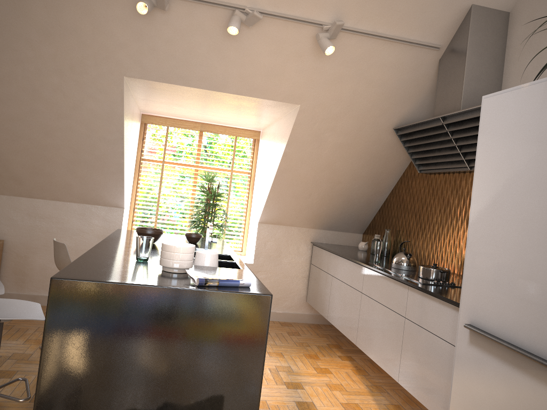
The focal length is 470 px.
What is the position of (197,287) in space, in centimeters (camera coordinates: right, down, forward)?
(-36, 48, 223)

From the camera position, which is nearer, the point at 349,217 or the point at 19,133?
the point at 19,133

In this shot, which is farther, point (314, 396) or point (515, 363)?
point (314, 396)

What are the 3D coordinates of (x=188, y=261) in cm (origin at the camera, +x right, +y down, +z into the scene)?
(-46, 41, 255)

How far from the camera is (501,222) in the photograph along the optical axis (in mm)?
2086

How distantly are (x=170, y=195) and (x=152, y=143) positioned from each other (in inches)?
26.4

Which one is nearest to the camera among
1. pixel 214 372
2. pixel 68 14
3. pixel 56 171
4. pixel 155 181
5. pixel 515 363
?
pixel 515 363

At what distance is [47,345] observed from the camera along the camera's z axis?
6.77 ft

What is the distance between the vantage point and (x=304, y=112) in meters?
4.10

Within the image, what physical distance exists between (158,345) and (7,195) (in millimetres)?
3480

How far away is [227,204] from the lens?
19.0ft

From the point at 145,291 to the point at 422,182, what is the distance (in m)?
3.00

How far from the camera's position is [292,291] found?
5.40 meters

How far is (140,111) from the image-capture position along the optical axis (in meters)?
5.48

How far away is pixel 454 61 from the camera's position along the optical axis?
11.5ft

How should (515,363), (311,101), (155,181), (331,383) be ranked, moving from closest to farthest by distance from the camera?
(515,363) → (331,383) → (311,101) → (155,181)

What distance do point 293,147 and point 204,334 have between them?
2.51m

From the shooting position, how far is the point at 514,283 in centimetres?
197

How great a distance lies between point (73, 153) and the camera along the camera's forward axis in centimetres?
438

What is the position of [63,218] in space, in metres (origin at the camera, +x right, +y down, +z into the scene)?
(-2.18, 0.35, 4.91)

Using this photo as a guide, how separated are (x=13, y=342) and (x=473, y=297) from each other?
3432 millimetres

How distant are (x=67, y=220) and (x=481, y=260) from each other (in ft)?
13.6

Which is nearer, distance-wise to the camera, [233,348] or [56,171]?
[233,348]
